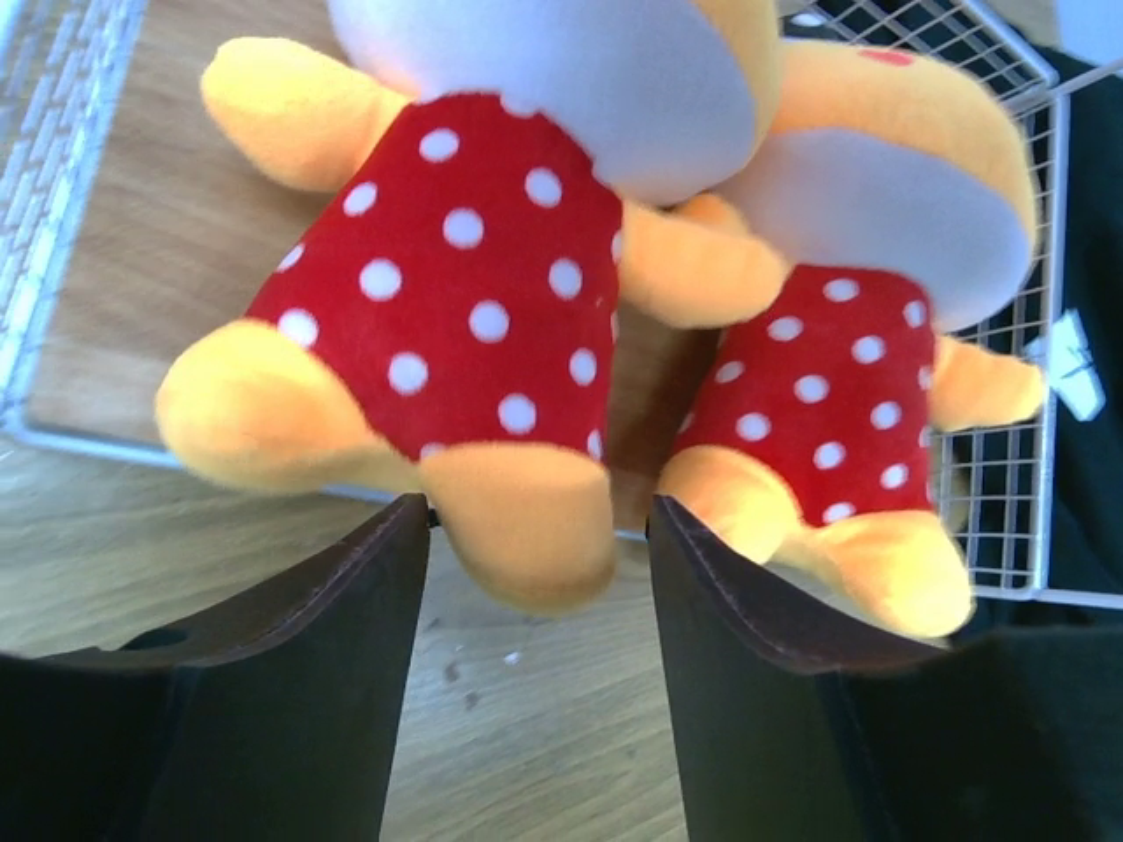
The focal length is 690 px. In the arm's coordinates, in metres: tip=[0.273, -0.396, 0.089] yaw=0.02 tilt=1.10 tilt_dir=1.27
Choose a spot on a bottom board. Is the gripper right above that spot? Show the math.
Bottom board: at (125, 264)
Going straight down, the gripper lands at: (536, 516)
Offset right in the image ≈ -0.082 m
Offset up in the image ≈ 0.062 m
Image right, in the arm's axes = (cos(yaw), sin(yaw)) = (cos(0.02), sin(0.02)) = (1.000, 0.020)
Image up, in the arm's axes = (-sin(yaw), cos(yaw)) = (-0.020, 1.000)
Move = offset right × image right + offset up × image up = -0.082 × (1.000, 0.020) + 0.062 × (-0.020, 1.000) = (-0.083, 0.060) m
Goal = tip + move = (0.273, -0.396) + (-0.083, 0.060) = (0.190, -0.336) m
Length of the move = √((-0.083)² + 0.060²) = 0.102 m
Lined up (within 0.02 m)? 0.102 ≥ 0.02, so no
